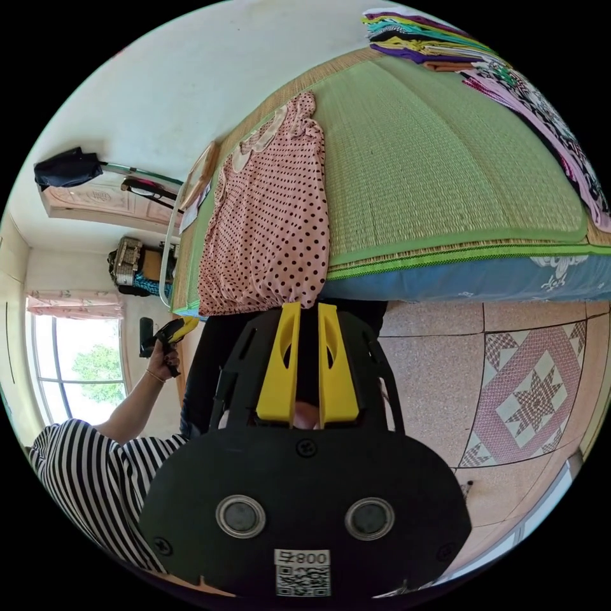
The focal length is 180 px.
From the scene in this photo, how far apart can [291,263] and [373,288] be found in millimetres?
135

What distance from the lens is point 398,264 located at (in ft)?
0.652

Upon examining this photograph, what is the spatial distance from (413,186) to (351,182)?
0.103 m

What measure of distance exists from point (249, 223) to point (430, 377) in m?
0.841

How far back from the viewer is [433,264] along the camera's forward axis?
173 millimetres

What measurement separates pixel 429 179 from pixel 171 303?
1171 mm

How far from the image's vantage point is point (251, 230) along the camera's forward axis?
37.8cm

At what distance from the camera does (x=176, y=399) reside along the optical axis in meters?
2.254

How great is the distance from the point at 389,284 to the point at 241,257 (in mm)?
320

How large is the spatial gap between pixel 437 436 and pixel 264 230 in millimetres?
998

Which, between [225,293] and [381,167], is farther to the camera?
[225,293]

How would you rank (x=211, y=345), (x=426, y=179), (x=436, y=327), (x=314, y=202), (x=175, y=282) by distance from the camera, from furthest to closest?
(x=175, y=282) → (x=436, y=327) → (x=211, y=345) → (x=314, y=202) → (x=426, y=179)

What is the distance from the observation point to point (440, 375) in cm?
58.1

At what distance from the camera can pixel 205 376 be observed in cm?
37.3

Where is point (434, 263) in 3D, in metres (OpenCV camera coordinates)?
(0.145, -0.053, 0.172)

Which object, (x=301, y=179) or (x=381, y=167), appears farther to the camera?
(x=301, y=179)

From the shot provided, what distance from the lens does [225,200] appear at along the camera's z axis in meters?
0.521

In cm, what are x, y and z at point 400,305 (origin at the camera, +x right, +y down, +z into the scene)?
(40.2, -2.1, 71.9)

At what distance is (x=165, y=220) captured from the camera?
1.432 m

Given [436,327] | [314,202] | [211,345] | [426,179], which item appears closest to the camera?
[426,179]

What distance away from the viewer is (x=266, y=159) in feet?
1.290

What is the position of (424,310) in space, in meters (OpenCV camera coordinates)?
(0.483, 0.001, 0.654)

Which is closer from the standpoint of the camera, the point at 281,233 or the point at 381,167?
the point at 381,167
